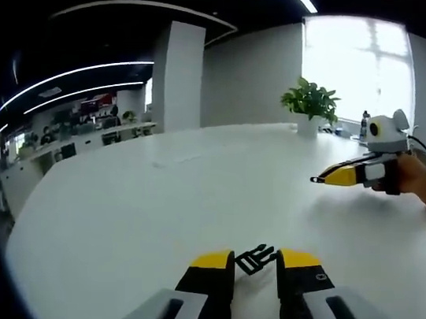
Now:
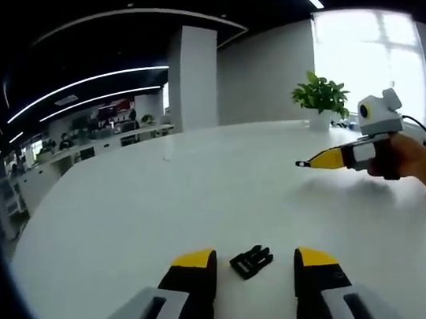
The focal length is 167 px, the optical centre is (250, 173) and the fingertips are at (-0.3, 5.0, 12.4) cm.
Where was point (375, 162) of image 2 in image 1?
[382, 180]
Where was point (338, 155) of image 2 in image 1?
[351, 173]
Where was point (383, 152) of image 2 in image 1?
[390, 171]
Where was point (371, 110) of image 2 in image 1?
[381, 130]
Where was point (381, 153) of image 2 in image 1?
[388, 173]
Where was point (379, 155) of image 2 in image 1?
[387, 174]
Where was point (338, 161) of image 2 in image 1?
[351, 179]
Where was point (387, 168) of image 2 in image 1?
[390, 184]
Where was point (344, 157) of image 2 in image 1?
[357, 175]
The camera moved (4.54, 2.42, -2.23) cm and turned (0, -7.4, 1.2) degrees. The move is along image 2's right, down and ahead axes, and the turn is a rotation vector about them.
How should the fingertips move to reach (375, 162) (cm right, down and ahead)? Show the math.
Same point in image 1: (382, 180)
Lens distortion: too large to triangulate
Depth ≈ 19.5 cm
Right of the camera ≈ 18.6 cm
Down from the camera ≈ -1.6 cm
From the fingertips = (right, down, depth) − fingertips = (18.6, -1.6, 19.5) − (-0.3, 5.0, 12.4) = (18.9, -6.6, 7.1) cm
Between the fingers? no
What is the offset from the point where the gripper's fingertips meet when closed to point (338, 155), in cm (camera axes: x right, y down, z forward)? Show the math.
Same point in image 1: (351, 173)
Lens distortion: too large to triangulate
Depth ≈ 20.3 cm
Right of the camera ≈ 11.9 cm
Down from the camera ≈ -2.4 cm
From the fingertips = (right, down, depth) − fingertips = (11.9, -2.4, 20.3) − (-0.3, 5.0, 12.4) = (12.2, -7.4, 7.9) cm
Between the fingers? no
